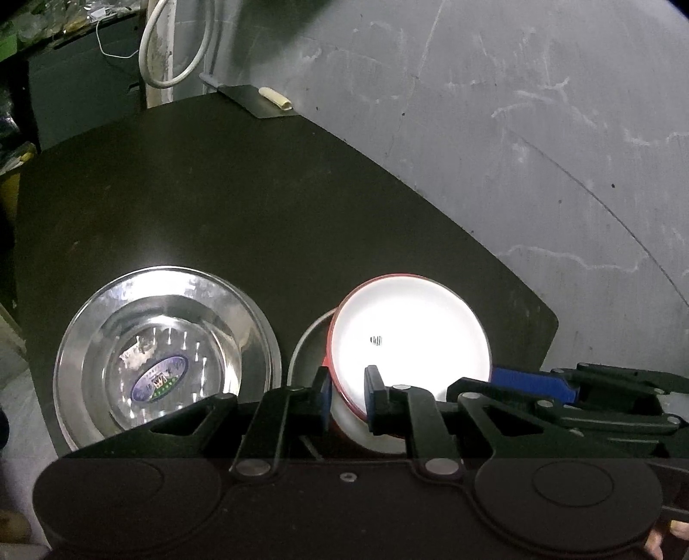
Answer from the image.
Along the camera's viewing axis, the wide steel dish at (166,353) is 19.8 centimeters out.
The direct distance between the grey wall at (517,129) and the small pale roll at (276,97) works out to 41.2 centimeters.
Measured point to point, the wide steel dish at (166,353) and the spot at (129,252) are 12.5 centimeters apart.
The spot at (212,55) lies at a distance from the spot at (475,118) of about 66.5 centimeters.
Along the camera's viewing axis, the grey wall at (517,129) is 28.2 centimeters out.
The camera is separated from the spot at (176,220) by 28.7 centimeters.
